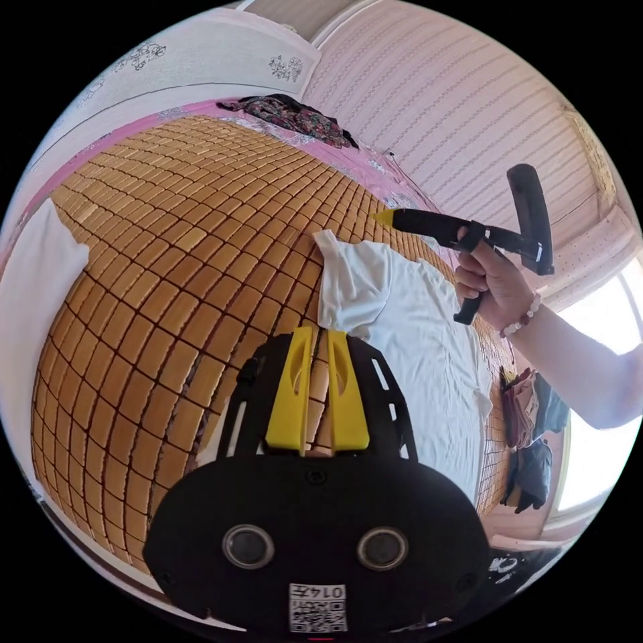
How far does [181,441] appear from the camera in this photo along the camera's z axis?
10.3 centimetres

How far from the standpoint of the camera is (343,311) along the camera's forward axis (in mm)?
220

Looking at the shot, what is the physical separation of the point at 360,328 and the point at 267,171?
0.323 meters

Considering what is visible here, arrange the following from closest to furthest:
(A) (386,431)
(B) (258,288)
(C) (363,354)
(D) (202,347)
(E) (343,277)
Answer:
(A) (386,431) < (C) (363,354) < (D) (202,347) < (B) (258,288) < (E) (343,277)

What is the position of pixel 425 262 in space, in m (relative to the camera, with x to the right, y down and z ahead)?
(0.250, -0.161, 0.406)

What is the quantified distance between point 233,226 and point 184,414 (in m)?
0.206

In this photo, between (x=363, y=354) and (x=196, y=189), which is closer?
(x=363, y=354)

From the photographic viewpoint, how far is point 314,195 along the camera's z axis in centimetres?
30.0

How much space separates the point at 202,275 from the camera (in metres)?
0.157

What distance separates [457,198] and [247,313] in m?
1.815

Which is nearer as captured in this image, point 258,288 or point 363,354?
point 363,354

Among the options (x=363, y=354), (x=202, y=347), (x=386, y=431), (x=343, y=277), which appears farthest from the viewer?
(x=343, y=277)

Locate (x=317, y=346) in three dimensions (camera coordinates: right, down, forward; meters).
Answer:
(-0.006, 0.019, 0.198)

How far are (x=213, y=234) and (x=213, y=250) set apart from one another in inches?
1.00

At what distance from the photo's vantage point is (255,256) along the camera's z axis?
19.4cm

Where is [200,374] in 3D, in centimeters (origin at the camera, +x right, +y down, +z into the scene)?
(-9.8, 3.7, 13.0)

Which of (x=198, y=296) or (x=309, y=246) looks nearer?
(x=198, y=296)

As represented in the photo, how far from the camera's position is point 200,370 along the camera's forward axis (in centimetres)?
13.1

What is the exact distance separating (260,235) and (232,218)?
4.7 cm

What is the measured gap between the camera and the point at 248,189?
0.226 metres

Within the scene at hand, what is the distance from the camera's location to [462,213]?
1172 mm

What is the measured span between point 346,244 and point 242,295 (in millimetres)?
182

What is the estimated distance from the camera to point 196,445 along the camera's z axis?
10.8 centimetres
